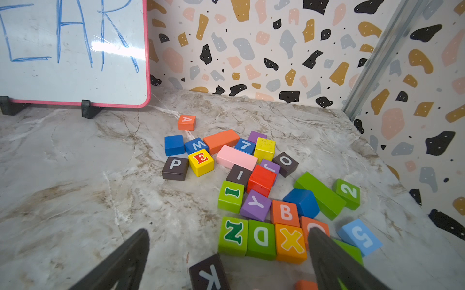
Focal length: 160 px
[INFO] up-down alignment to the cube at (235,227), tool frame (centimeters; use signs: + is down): 6.2
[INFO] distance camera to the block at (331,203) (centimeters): 20.7
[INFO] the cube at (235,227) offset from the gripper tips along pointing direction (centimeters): 5.5
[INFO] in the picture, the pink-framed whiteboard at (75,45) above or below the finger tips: above
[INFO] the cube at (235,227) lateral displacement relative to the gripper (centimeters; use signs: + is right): 0.5
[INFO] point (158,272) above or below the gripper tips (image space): below
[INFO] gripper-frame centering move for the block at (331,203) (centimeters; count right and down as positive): 12.9, 6.8
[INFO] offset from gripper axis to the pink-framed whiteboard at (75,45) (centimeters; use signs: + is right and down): -28.2, -10.5
